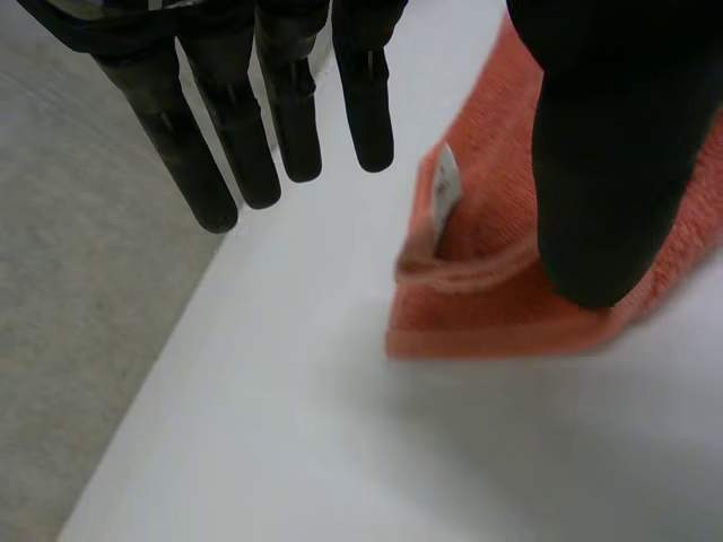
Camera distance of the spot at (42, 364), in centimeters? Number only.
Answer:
54.7
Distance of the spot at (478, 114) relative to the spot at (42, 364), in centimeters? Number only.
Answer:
58.1
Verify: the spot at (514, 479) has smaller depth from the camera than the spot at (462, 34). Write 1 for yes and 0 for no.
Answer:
1
